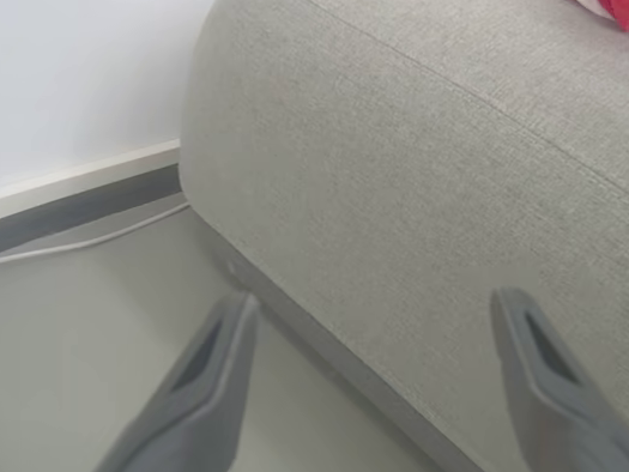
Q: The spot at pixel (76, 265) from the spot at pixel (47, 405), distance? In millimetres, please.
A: about 170 mm
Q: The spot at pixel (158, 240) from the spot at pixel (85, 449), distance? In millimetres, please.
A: about 264 mm
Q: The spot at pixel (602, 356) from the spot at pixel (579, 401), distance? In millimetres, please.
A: about 259 mm
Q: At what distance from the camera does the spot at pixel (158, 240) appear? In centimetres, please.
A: about 68.3 cm
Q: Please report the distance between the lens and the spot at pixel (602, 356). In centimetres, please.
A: about 29.8 cm
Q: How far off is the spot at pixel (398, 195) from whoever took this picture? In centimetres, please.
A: about 37.0 cm
